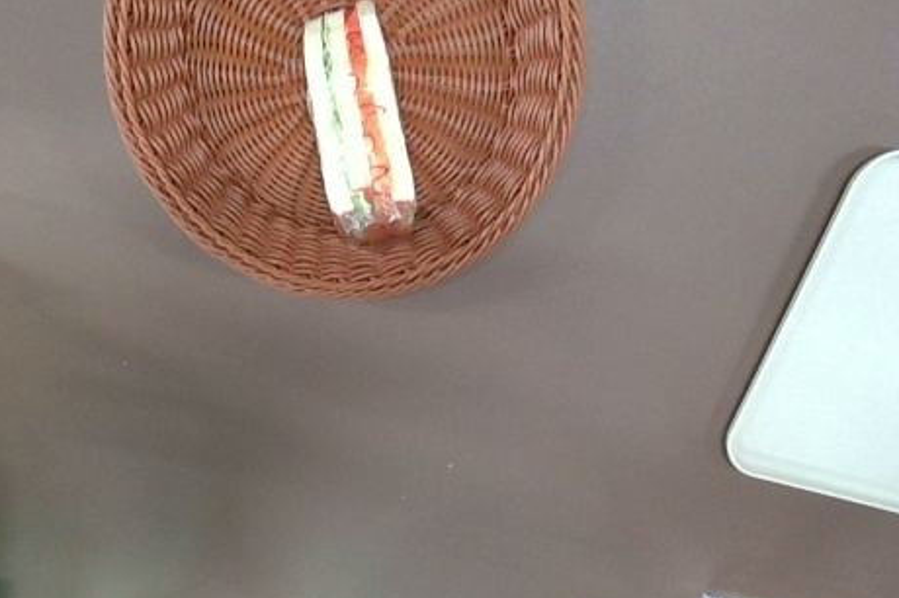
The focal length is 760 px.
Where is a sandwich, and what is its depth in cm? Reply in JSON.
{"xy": [356, 120], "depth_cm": 43.9}
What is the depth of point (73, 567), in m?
0.682
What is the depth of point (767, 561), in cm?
65.8
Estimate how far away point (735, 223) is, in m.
0.543
